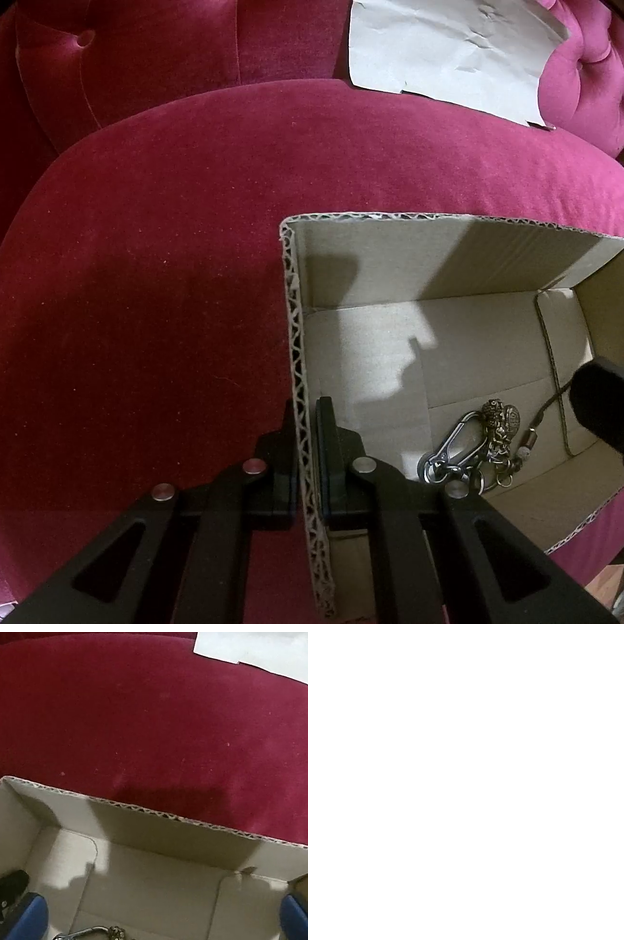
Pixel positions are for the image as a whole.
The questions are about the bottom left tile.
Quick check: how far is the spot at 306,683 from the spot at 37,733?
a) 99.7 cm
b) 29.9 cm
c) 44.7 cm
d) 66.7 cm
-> b)
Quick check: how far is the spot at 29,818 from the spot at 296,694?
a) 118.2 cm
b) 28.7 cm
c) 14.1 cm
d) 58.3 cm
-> b)
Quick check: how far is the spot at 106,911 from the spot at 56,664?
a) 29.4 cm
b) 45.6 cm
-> a)
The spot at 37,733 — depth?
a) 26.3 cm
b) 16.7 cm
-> a)
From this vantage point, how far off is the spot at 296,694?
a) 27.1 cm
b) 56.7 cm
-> a)
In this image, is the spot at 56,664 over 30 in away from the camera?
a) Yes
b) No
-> b)
